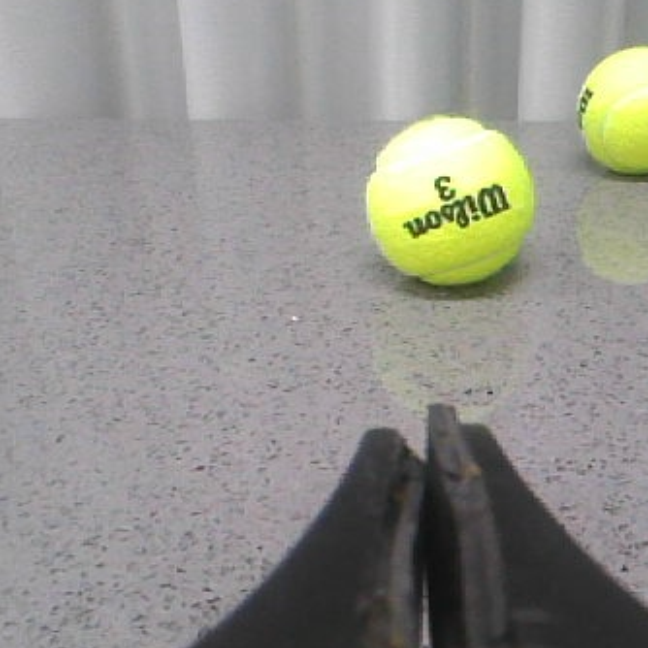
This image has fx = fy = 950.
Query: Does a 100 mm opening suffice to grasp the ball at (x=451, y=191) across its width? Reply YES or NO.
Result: YES.
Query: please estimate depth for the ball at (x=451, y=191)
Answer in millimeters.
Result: 355 mm.
